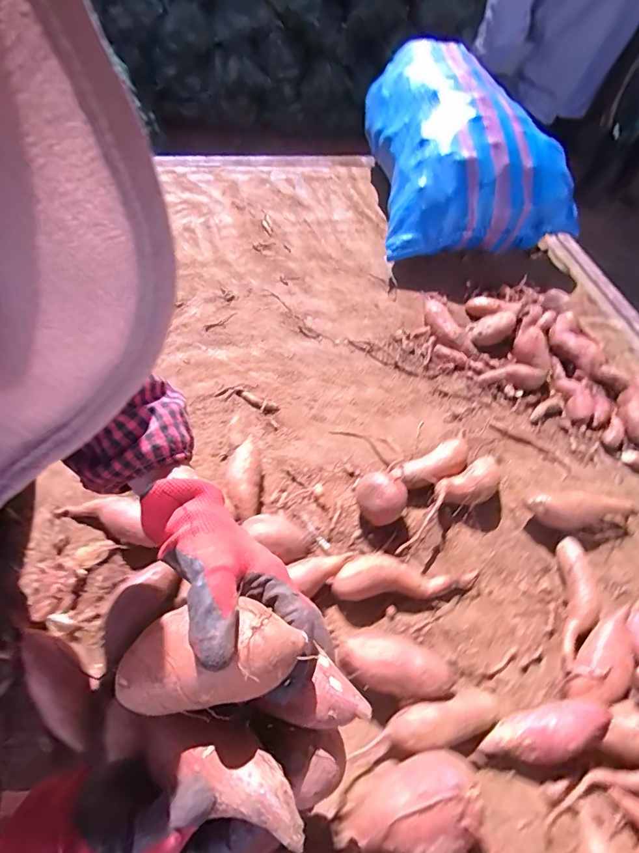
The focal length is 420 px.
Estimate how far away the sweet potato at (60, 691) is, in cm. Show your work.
Edge pixels: (26, 629), (88, 747)
Physical span: about 14.4 cm
Apparent span = sqrt((88 - 26)^2 + (747 - 629)^2) = 133 px
Distance = focal length * physical span / apparent span = 420 * 14.4 / 133 = 45.5 cm
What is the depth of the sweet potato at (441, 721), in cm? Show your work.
Edge pixels: (384, 738), (499, 704)
Physical span: about 13.1 cm
Apparent span = sqrt((499 - 384)^2 + (738 - 704)^2) = 120 px
Distance = focal length * physical span / apparent span = 420 * 13.1 / 120 = 45.9 cm
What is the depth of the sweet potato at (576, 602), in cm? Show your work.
Edge pixels: (562, 539), (570, 668)
Physical span: about 16.8 cm
Apparent span = sqrt((570 - 562)^2 + (668 - 539)^2) = 129 px
Distance = focal length * physical span / apparent span = 420 * 16.8 / 129 = 54.7 cm
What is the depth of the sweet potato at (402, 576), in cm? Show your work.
Edge pixels: (334, 577), (478, 575)
Physical span: about 18.8 cm
Apparent span = sqrt((478 - 334)^2 + (577 - 575)^2) = 144 px
Distance = focal length * physical span / apparent span = 420 * 18.8 / 144 = 54.8 cm
